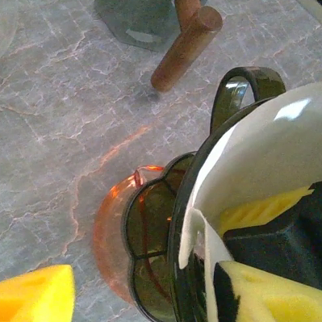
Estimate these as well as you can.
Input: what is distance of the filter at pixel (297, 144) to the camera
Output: 10.6 cm
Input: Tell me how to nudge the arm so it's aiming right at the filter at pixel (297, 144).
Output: 5.2 cm right / 3.1 cm up
